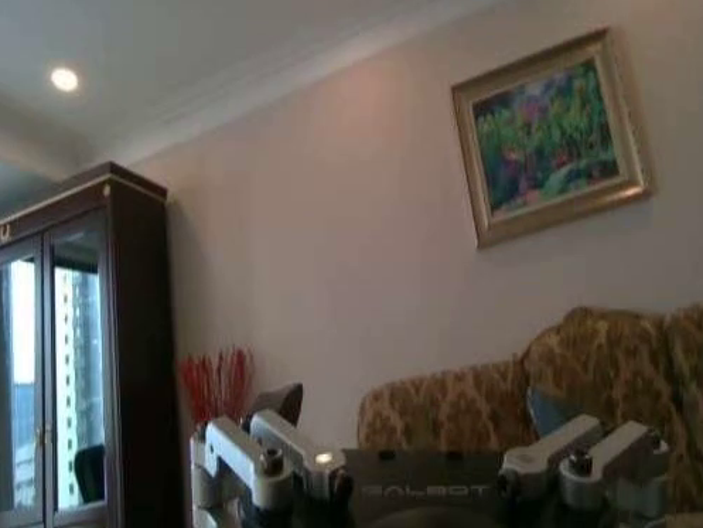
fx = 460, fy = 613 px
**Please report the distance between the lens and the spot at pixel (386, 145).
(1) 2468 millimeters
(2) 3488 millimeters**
1

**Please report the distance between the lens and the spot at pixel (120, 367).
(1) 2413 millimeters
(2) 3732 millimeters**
1

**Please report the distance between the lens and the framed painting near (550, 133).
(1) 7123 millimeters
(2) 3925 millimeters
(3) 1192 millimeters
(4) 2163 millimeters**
4

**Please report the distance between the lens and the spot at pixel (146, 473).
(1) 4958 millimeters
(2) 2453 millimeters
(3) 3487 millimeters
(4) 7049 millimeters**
2

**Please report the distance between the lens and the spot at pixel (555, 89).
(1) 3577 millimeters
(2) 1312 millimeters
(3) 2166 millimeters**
3

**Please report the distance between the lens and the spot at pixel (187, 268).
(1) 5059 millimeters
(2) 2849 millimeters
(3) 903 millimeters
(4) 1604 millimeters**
2

